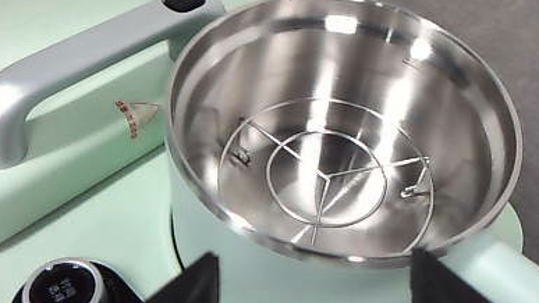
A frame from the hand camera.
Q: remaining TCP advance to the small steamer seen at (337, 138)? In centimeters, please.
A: 20.6
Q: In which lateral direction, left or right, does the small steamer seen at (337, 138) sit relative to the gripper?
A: right
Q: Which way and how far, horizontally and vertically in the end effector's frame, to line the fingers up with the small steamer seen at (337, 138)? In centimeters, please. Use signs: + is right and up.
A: (1.3, -5.8)
